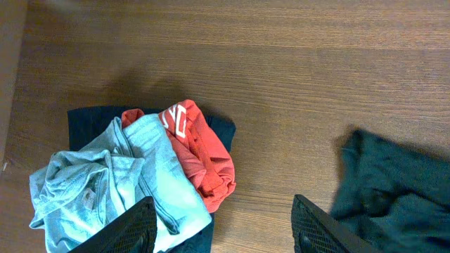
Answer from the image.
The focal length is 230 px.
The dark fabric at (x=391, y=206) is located three hundred forty-four millimetres from the end effector's fingertips.
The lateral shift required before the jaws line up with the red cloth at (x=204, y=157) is thirty millimetres to the left.
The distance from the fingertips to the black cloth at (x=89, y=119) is three hundred sixty-five millimetres.
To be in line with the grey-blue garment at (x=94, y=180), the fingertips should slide one hundred fifty-nine millimetres to the left.
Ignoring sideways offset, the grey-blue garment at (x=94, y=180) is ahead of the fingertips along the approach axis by one hundred forty-eight millimetres.
